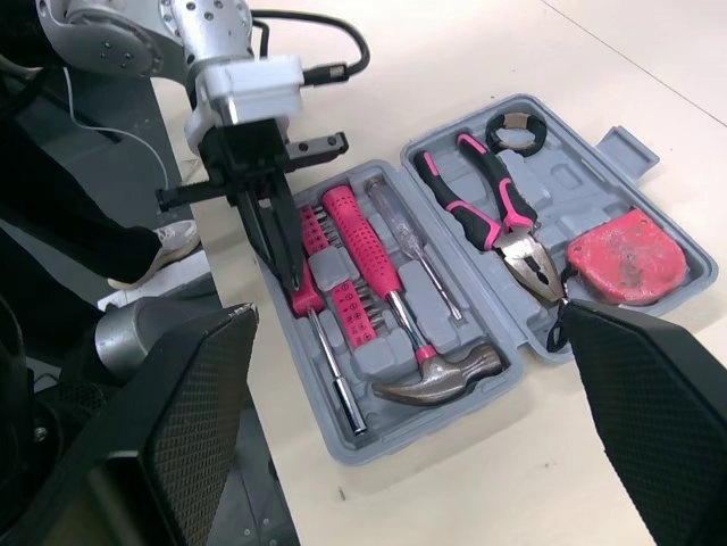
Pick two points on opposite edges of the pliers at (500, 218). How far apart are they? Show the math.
True size ≈ 4.8 cm
Edges: (469, 240), (525, 201)
Size in the image = √((525 − 469)² + (240 − 201)²) = 68 px
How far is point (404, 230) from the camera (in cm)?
30.9
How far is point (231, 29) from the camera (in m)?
0.273
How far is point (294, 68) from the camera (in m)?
0.214
